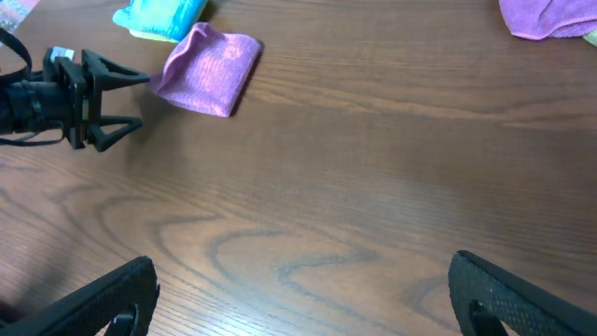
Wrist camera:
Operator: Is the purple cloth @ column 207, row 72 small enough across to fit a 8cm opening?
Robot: No
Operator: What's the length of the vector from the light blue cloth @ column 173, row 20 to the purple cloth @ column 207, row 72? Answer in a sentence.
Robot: Going straight from the light blue cloth @ column 173, row 20 to the purple cloth @ column 207, row 72 covers 15.4cm.
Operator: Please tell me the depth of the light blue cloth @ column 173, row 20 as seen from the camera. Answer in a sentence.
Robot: From the viewpoint of this photo, the light blue cloth @ column 173, row 20 is 53.0cm away.
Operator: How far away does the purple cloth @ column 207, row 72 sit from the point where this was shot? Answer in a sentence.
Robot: The distance from the camera to the purple cloth @ column 207, row 72 is 46.4cm.
